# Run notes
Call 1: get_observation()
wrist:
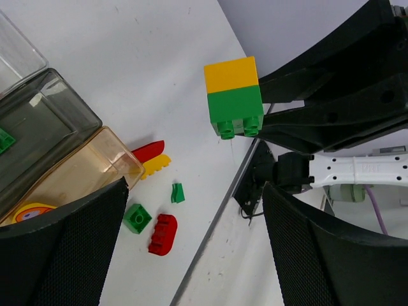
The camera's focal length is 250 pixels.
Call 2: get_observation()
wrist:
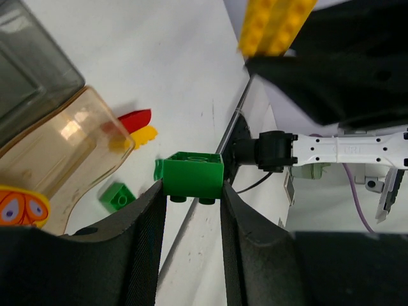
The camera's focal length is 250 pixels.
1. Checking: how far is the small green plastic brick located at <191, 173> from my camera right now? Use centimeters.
13.0 centimeters
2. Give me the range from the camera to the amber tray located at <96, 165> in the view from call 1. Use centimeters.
35.0 centimeters
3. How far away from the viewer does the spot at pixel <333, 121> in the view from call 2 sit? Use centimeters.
18.2 centimeters
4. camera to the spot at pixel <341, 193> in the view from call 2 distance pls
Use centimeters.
120.6 centimeters
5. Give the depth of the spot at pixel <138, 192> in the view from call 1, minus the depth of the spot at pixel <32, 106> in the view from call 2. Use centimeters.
15.2 centimeters
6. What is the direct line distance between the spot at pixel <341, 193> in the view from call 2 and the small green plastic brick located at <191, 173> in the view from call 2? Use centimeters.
128.7 centimeters
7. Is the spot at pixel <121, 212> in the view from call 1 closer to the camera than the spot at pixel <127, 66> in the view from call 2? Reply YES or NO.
YES
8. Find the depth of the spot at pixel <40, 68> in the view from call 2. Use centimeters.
23.1 centimeters
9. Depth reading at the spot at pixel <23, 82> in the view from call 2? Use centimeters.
24.0 centimeters
